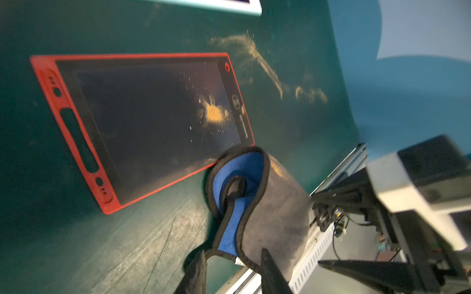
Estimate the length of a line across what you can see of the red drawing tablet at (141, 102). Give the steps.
Actual span ≈ 22.7 cm
Opposite edges: (65, 138), (230, 61)
Span in the image = sqrt((230 - 65)^2 + (138 - 61)^2) = 182 px
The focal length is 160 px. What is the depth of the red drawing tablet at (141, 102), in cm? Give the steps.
Depth = focal length * actual span / span in the image = 160 * 22.7 / 182 = 20.0 cm
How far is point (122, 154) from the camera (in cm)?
17.5
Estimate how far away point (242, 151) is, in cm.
24.5
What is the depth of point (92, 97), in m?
0.16
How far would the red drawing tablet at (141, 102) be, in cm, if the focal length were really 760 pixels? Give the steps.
Depth = focal length * actual span / span in the image = 760 * 22.7 / 182 = 94.8 cm
